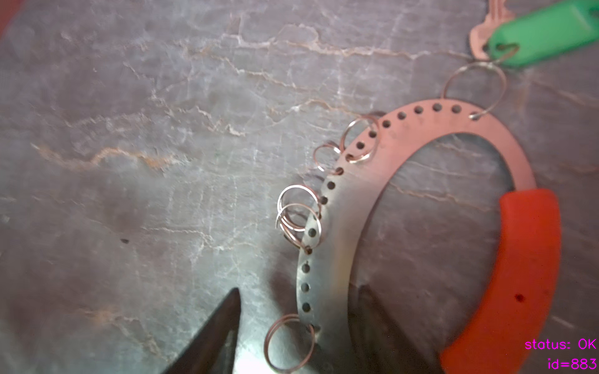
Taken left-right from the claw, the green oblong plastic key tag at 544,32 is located 117mm right.
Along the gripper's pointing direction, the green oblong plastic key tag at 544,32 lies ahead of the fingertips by 53mm.
